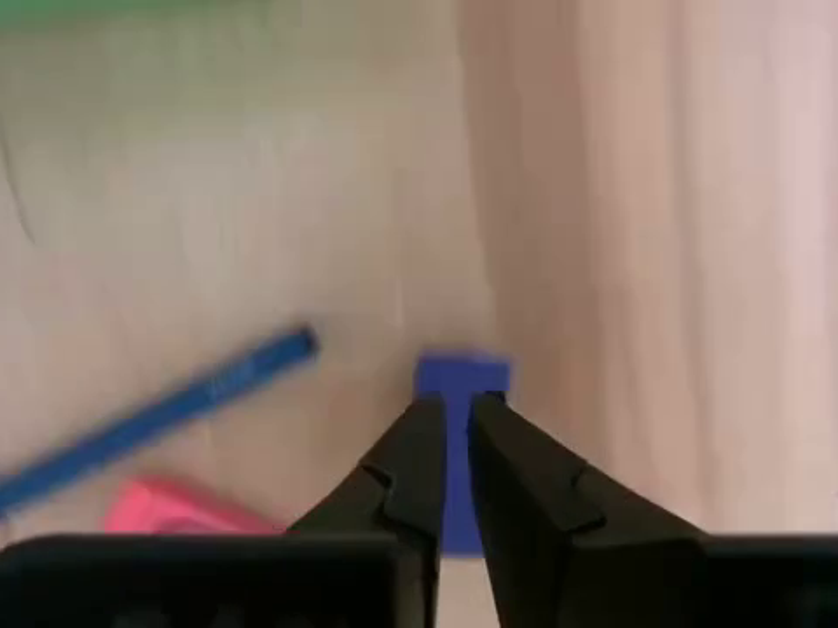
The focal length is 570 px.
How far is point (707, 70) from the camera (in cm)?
13.9
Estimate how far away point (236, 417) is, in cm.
13.5
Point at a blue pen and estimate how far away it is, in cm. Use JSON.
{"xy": [250, 372], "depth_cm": 13.1}
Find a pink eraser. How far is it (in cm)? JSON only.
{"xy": [161, 506], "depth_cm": 13.3}
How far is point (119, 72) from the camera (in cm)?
12.2
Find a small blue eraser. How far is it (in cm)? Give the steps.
Location: (456, 375)
Opposite edges: (462, 354), (462, 555)
Size in pixels = 555 − 354 = 201 px
Actual size ≈ 5.0 cm
Distance = focal length × actual size / size in pixels = 570 × 5.0 / 201 = 14.2 cm
